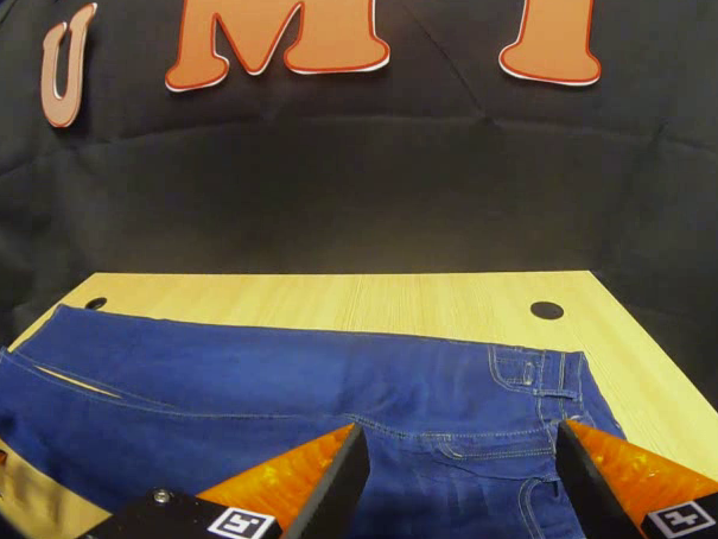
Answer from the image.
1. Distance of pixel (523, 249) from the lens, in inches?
21.1
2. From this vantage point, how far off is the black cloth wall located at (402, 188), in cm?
49.5
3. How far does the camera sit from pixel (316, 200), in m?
0.521
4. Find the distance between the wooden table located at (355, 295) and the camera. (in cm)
55.6
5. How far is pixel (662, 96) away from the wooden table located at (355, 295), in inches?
22.1
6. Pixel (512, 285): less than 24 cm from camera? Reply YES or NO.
NO
